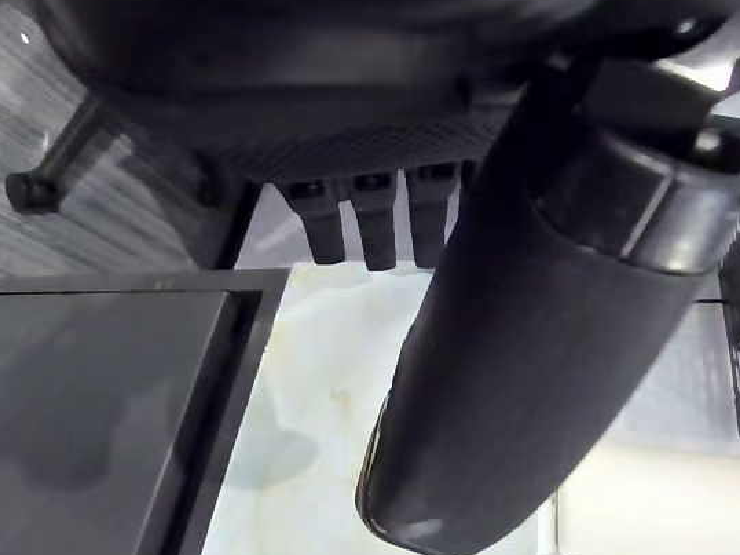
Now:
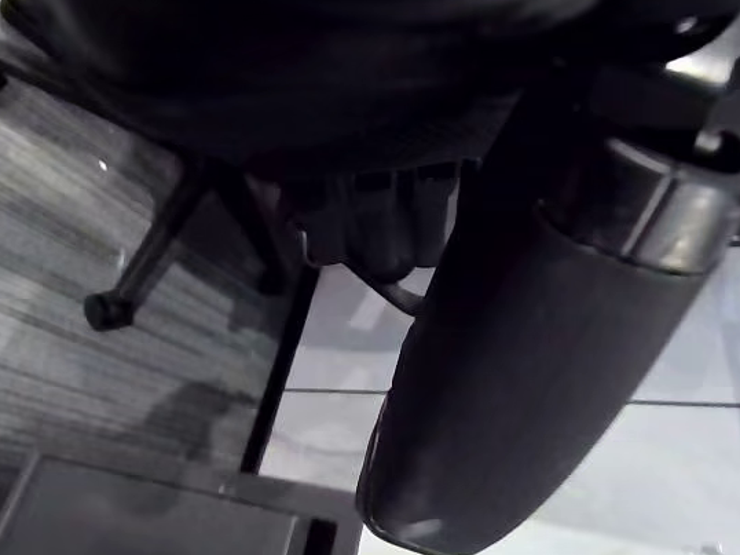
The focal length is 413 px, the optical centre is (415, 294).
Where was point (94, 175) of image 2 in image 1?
[14, 48]
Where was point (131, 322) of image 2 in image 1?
[57, 210]
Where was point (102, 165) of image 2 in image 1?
[23, 38]
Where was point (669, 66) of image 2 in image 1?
on the gripper
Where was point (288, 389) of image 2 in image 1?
hidden
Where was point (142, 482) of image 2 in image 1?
[79, 289]
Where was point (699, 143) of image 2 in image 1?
on the gripper
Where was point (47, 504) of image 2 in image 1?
out of view
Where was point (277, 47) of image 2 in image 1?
on the gripper
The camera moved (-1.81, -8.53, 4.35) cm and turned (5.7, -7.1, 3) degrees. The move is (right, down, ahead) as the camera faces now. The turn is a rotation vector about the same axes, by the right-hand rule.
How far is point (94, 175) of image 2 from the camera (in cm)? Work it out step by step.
Same point in image 1: (14, 48)
Lens distortion: too large to triangulate
Depth: about 67.3 cm
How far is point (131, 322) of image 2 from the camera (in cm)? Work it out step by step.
Same point in image 1: (57, 210)
Lens distortion: small
Corrected for the turn = (57, 210) rotated by (-5.7, 7.1, -3) degrees = (139, 273)
Parallax in y = 273 - 322 = -49 px
Pixels from centre = 273 - 294 = -21 px
Depth = (focal length * move down - pixels from centre * move ahead) / parallax = (413 * (-8.53) - (-21) * 4.35) / (-49) = (-3522.89 - (-91.35)) / (-49) = -3431.54 / (-49) = 70.0 cm
